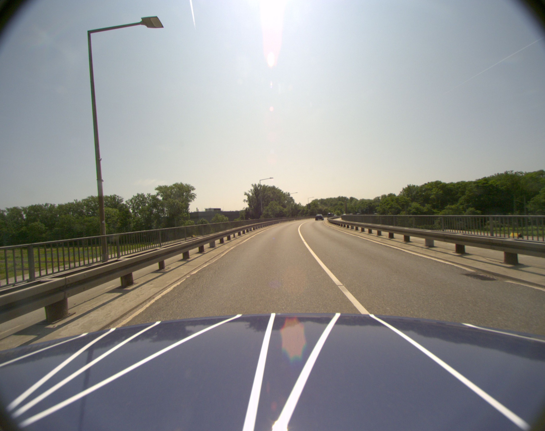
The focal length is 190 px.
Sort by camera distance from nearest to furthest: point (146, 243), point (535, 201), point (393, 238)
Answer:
point (146, 243), point (393, 238), point (535, 201)

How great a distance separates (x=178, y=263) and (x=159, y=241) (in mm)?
3634

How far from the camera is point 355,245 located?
974 cm

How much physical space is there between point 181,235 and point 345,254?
9.35m

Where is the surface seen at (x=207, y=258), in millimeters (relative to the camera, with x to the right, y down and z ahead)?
(-2636, 1611, 7636)

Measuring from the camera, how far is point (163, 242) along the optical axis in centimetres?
993

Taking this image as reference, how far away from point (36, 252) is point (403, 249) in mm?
11925

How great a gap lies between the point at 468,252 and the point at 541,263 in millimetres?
3040

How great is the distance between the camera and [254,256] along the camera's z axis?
7.97 m

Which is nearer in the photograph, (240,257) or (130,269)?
(130,269)

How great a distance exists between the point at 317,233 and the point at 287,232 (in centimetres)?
294

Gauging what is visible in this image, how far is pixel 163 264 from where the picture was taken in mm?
5026

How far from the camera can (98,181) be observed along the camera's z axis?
689 cm

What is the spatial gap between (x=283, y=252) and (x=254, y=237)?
6.54 metres

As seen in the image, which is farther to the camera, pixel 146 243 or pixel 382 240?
pixel 382 240

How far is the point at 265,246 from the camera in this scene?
33.2 ft

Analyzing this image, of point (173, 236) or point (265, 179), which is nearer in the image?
point (173, 236)

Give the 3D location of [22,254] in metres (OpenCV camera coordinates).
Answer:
(-5.94, 0.86, 4.53)

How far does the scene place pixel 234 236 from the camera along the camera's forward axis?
1340 centimetres

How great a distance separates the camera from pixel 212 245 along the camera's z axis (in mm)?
9342

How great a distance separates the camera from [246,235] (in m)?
15.5

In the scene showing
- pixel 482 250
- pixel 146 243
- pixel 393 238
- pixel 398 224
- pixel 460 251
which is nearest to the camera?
pixel 482 250

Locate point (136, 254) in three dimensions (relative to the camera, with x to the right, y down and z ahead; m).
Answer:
(-6.79, 1.79, 9.46)
